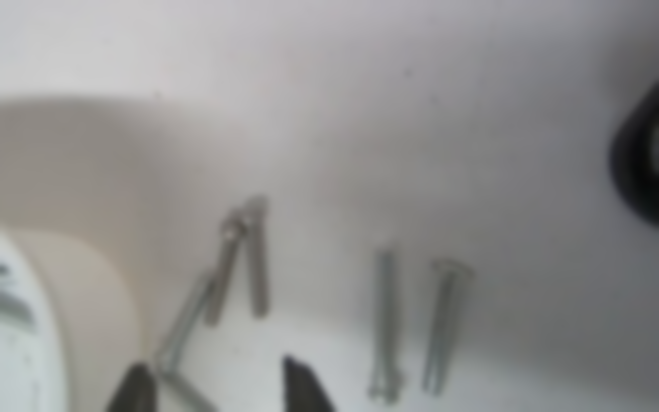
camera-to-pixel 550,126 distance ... 0.164 meters
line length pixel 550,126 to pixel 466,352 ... 0.068 meters
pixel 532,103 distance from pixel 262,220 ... 0.092 meters
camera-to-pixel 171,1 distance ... 0.172 meters
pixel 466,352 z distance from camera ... 0.165 meters
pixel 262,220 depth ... 0.169 meters
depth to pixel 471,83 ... 0.165 meters
